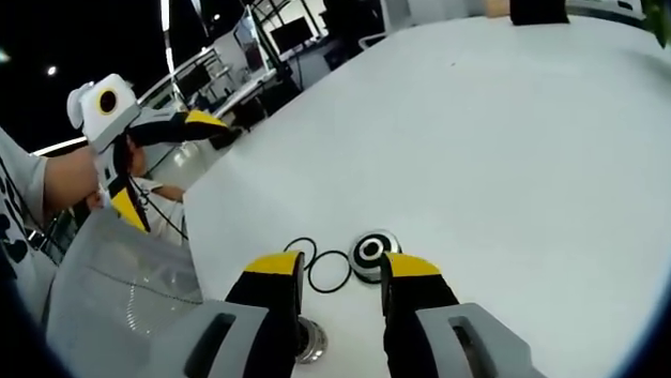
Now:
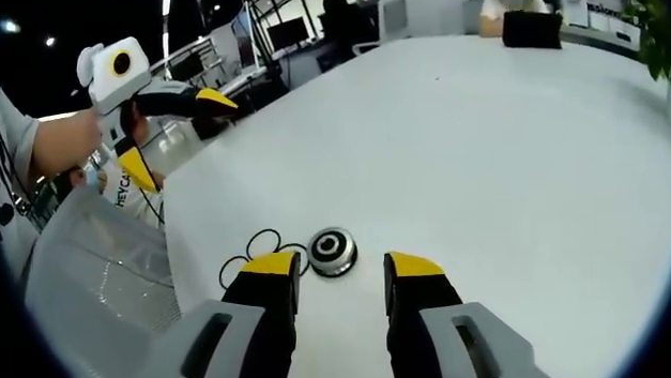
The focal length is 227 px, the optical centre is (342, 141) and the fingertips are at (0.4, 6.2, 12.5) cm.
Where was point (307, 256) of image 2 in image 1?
[348, 262]
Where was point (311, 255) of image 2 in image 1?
[354, 261]
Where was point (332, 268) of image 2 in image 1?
[376, 273]
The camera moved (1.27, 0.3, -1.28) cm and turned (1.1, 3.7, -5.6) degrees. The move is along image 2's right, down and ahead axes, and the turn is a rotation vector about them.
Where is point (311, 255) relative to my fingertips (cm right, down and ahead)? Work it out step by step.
Same point in image 1: (354, 261)
Lens distortion: too large to triangulate
Depth by eye ≈ 17.2 cm
Right of the camera ≈ -2.5 cm
Down from the camera ≈ 9.5 cm
From the fingertips = (right, down, depth) - fingertips = (-2.5, 9.5, 17.2) - (0.4, 6.2, 12.5) = (-2.9, 3.3, 4.7) cm
Would the fingertips close on that exact spot? no
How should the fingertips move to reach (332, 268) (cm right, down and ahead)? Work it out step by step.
Same point in image 1: (376, 273)
Lens distortion: too large to triangulate
Depth by eye ≈ 16.1 cm
Right of the camera ≈ -0.8 cm
Down from the camera ≈ 10.1 cm
From the fingertips = (right, down, depth) - fingertips = (-0.8, 10.1, 16.1) - (0.4, 6.2, 12.5) = (-1.2, 3.9, 3.6) cm
Would the fingertips close on that exact spot? no
